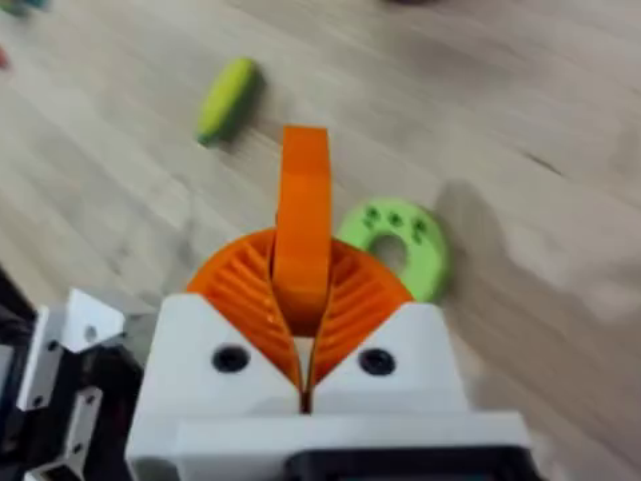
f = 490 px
Who's farther from the camera here, the spot at column 188, row 52 or the spot at column 484, row 392?
Answer: spot at column 188, row 52
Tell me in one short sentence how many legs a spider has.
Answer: A spider has eight legs.
how far away is the yellow-green vegetable at column 226, row 98 from the spot at column 626, row 406
In inches, please. Digits only.
Answer: 15.4
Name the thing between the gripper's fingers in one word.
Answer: Block
Which is closer to the camera if you compare the spot at column 626, row 406 and the yellow-green vegetable at column 226, row 98?
Answer: spot at column 626, row 406
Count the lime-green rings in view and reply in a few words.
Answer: One ring
Judging from the image, how far is the lime-green disc at column 398, row 241 from the spot at column 188, row 52? In inches, please. Digits only.
Answer: 12.5
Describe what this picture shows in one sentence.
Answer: A white gripper with ribbed orange fingers is above a pale wooden surface, with an orange piece between its fingers and a lime-green ring and a yellow-green vegetable-like object nearby.
